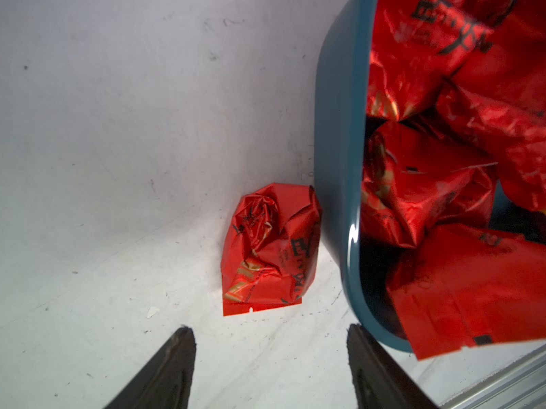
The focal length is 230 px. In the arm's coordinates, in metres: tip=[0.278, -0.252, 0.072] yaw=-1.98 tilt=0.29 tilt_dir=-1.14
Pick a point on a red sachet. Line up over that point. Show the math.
Red sachet: pixel (271, 247)
Spot straight below the gripper: (249, 294)
Gap right in the image ≈ 0.010 m
Gap up in the image ≈ 0.026 m
Image right, in the arm's axes = (cos(yaw), sin(yaw)) = (cos(-1.98), sin(-1.98)) = (-0.398, -0.917)
Image up, in the arm's axes = (-sin(yaw), cos(yaw)) = (0.917, -0.398)
Move = gap right · image right + gap up · image up = 0.010 · (-0.398, -0.917) + 0.026 · (0.917, -0.398) = (0.020, -0.020) m
Target = tip + move = (0.278, -0.252) + (0.020, -0.020) = (0.298, -0.272) m
Distance to move = √(0.020² + (-0.020)²) = 0.028 m
Lined up to begin with (within 0.02 m)? 0.028 ≥ 0.02, so no
